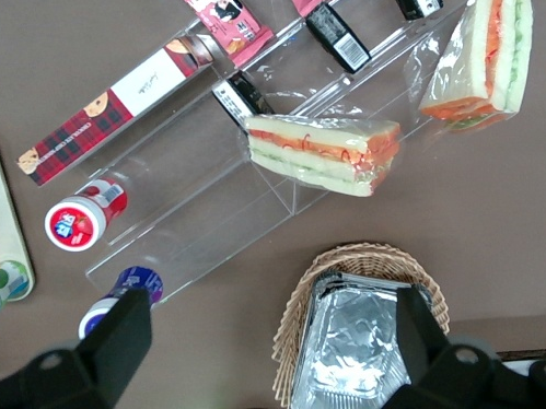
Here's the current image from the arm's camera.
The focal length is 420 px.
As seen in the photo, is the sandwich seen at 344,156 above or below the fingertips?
above
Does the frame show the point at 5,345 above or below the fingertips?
below
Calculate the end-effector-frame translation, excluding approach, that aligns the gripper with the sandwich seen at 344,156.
right by 41mm / up by 22mm
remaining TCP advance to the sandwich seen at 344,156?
183mm
